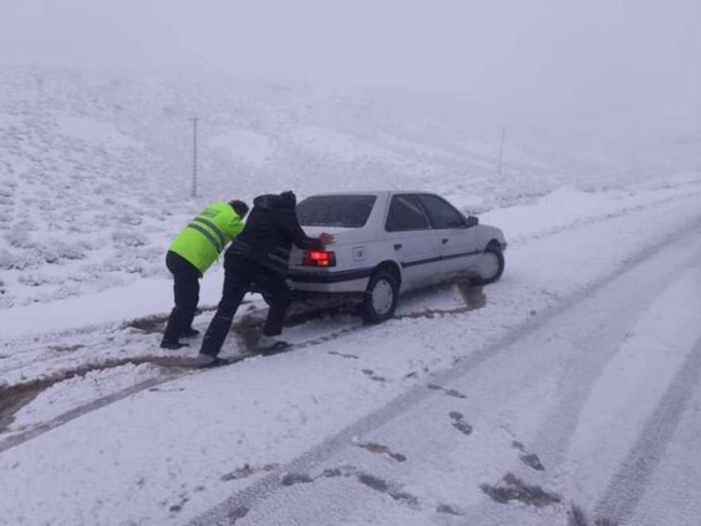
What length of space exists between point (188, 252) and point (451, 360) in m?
2.65

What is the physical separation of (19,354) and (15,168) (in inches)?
582

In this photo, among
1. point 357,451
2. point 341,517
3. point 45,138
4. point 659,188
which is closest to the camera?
point 341,517

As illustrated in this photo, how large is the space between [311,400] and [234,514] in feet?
4.47

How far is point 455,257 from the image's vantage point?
23.8 ft

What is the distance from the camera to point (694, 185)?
3157 centimetres

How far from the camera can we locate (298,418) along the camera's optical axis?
385cm

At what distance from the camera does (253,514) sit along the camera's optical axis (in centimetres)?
283

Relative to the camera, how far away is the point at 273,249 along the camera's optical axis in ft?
16.5

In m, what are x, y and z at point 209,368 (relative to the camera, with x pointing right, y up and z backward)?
(-1.26, -0.94, -4.83)

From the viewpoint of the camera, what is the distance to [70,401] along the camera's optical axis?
4.14m

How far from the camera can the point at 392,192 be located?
6529mm

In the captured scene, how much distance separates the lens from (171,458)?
3.31 metres

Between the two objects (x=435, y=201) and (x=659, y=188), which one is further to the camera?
(x=659, y=188)

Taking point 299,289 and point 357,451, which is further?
point 299,289

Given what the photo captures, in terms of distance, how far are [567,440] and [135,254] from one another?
9.03m

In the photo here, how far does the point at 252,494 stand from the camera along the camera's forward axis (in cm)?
299

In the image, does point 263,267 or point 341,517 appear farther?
point 263,267

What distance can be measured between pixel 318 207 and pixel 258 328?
1.59 metres

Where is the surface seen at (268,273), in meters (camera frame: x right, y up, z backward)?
(-0.77, -0.10, -5.03)

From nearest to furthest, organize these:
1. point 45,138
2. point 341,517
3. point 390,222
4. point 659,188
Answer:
point 341,517 < point 390,222 < point 45,138 < point 659,188

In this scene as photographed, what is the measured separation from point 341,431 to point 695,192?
87.7 feet

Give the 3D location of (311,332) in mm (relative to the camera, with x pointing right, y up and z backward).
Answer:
(-422, -752, -5897)
